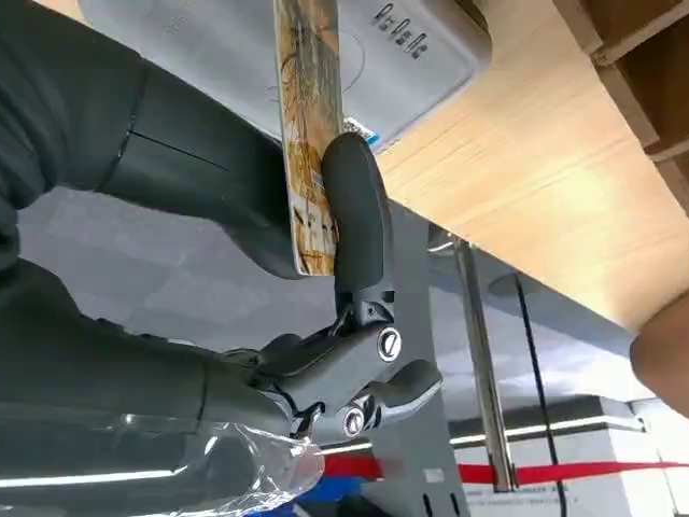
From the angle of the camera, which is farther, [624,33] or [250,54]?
[250,54]

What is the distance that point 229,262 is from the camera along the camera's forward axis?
78.32 inches

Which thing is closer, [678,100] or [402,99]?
[678,100]

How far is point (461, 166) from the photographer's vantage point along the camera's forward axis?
27.5cm

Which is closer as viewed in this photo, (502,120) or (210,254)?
(502,120)

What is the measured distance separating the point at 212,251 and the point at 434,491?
4.080 ft

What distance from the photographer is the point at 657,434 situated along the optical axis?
519.9 cm

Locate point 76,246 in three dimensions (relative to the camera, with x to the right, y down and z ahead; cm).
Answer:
(-105.7, -4.9, 182.6)

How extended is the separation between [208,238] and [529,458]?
4912mm

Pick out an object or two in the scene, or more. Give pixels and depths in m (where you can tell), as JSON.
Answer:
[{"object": "printed card", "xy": [306, 120]}, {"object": "white card sensor", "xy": [404, 38], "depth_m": 0.164}]

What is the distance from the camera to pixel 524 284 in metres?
2.313

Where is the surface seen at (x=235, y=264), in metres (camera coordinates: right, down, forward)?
(-0.470, 0.025, 2.004)

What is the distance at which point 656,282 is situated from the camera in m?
0.423

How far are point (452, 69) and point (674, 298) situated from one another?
0.419 metres

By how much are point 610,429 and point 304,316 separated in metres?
3.995

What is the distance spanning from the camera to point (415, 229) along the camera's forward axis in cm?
148.9

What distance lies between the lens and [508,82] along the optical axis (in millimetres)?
225

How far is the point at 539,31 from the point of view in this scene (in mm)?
201
